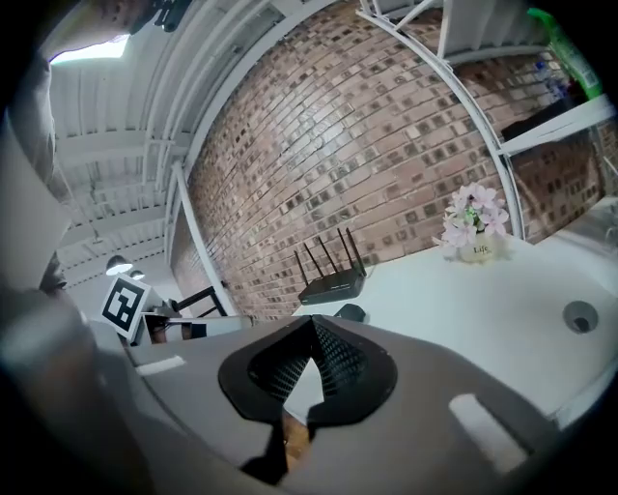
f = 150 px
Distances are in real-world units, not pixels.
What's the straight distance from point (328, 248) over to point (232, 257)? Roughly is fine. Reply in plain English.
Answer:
It's about 99 centimetres.
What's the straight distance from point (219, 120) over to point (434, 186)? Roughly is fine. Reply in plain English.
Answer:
It's about 160 centimetres.
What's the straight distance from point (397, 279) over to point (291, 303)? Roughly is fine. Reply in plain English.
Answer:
It's about 78 centimetres.
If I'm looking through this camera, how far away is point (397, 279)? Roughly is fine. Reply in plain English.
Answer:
The depth is 42 centimetres.
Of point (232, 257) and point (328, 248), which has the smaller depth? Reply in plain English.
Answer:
Point (328, 248), I think.
